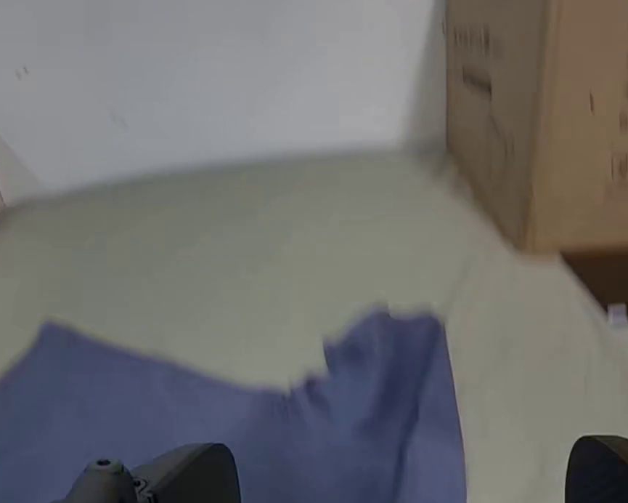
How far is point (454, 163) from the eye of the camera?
936mm

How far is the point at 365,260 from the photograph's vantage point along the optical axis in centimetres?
61.1

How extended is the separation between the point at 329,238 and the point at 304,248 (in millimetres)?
48

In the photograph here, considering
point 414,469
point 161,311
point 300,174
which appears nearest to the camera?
point 414,469

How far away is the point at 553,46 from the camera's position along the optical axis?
0.405 metres

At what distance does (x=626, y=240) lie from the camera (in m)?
0.524

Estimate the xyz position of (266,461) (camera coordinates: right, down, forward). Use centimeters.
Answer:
(-5.0, 18.8, 34.7)

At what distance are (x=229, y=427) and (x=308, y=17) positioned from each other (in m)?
0.946

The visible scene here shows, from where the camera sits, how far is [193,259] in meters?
0.687

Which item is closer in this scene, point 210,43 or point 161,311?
point 161,311

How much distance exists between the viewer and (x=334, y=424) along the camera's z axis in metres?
0.368

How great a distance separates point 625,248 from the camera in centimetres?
53.1

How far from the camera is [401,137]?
1.089m

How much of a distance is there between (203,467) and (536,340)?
42.8 centimetres

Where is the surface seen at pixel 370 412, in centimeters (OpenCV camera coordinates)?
(4.9, 15.3, 37.0)

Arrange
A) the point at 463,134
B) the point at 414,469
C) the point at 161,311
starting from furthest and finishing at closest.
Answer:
the point at 463,134, the point at 161,311, the point at 414,469

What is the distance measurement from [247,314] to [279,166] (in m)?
0.583

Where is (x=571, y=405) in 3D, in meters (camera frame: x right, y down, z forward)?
(0.245, 0.154, 0.330)

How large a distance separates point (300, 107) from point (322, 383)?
0.838 metres

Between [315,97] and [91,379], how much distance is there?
0.859 meters

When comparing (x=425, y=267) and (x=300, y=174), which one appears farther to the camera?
(x=300, y=174)

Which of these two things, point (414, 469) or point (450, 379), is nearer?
point (414, 469)

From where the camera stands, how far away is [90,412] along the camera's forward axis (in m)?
0.416
